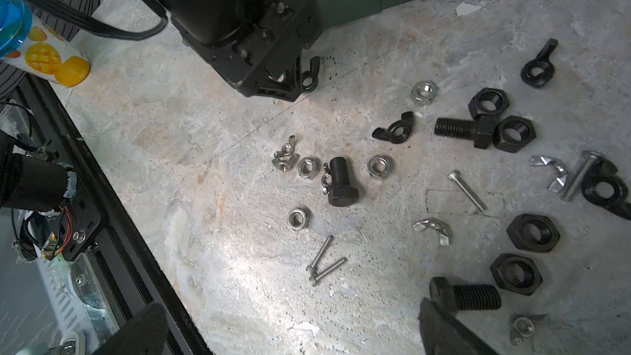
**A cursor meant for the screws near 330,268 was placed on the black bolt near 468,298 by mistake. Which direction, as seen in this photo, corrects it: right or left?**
left

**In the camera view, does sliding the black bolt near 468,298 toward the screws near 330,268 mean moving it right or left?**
left

